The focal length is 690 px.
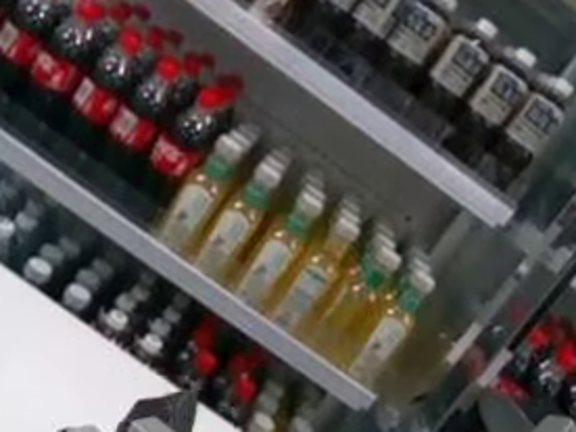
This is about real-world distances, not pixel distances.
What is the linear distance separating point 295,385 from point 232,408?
0.180m

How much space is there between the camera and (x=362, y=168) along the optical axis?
1.344 m

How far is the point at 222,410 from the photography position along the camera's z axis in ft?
3.559

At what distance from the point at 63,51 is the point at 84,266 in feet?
1.247

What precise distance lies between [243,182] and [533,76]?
0.471m

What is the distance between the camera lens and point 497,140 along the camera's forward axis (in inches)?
41.75

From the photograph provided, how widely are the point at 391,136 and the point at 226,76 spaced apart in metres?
0.365

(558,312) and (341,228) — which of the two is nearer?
(341,228)

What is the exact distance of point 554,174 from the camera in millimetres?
983

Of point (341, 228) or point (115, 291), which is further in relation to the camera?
point (115, 291)

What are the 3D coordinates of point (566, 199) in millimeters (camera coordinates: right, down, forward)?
(378, -22, 925)

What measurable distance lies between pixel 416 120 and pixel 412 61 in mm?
87

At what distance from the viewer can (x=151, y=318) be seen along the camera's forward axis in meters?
1.187

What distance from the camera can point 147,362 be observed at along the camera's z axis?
1.109m

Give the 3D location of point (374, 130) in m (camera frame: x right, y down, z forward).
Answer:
(0.130, -0.127, 1.034)

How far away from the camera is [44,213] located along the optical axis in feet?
3.990

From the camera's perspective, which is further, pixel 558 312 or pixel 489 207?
pixel 558 312

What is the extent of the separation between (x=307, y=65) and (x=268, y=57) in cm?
5.9

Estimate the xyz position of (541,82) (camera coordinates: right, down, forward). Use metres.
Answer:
(0.384, -0.201, 1.039)

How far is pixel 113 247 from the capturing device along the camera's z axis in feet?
4.037

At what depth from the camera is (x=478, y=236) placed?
41.54 inches
